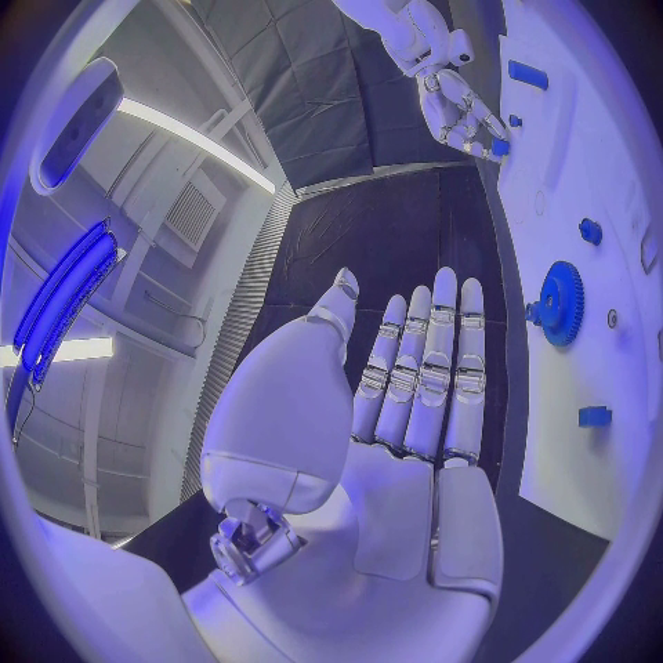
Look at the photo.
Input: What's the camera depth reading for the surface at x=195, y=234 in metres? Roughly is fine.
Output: Close to 1.64 metres.
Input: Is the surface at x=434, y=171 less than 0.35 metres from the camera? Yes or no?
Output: no
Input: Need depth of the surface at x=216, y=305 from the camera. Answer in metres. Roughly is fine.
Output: Roughly 1.64 metres.
